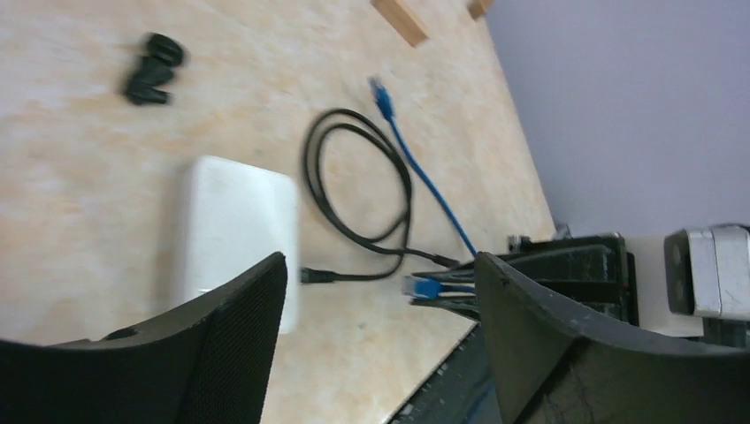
Projected onto the approach axis, the distance from the fingertips to the wooden block at (407,24) comes to 38 centimetres.
In this image, the wooden block at (407,24) sits on the gripper's right.
